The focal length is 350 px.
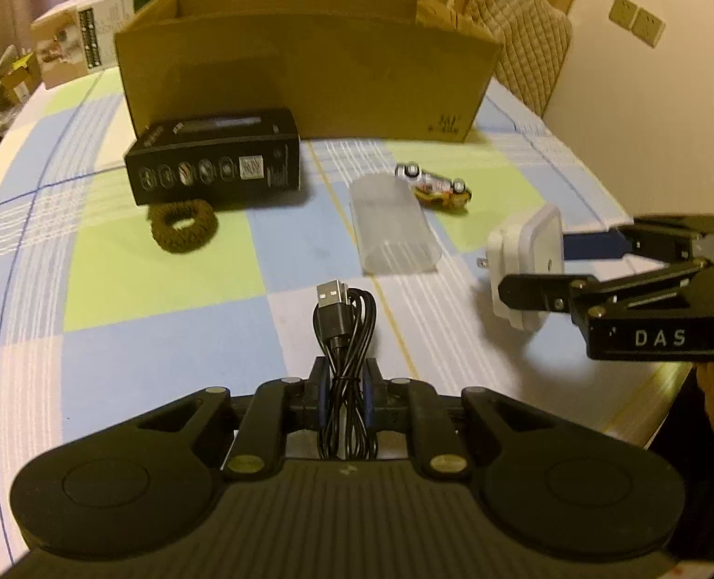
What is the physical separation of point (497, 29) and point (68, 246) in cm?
92.2

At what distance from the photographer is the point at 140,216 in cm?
22.9

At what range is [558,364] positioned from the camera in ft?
0.715

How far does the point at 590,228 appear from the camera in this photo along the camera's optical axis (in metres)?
0.317

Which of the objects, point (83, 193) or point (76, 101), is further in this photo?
point (76, 101)

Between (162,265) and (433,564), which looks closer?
(433,564)

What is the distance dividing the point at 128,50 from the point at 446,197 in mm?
284

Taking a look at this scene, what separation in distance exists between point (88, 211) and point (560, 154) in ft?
1.831

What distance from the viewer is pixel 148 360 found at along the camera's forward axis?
17.4cm

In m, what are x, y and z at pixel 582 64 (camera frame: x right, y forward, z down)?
(0.650, 0.670, -0.636)

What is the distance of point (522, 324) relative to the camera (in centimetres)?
17.1

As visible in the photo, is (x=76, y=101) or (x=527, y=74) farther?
(x=527, y=74)

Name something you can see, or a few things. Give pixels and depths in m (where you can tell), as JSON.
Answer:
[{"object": "checked tablecloth", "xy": [163, 285], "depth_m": 0.202}, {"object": "bundled black USB cable", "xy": [346, 322]}]

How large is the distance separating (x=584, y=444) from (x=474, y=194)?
0.926 ft

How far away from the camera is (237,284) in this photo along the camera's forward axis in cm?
21.3

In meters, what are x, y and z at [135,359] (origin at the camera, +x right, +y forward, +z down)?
(-0.131, 0.172, 0.042)

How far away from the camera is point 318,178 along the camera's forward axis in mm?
281

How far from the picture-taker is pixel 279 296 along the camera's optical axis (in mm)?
214
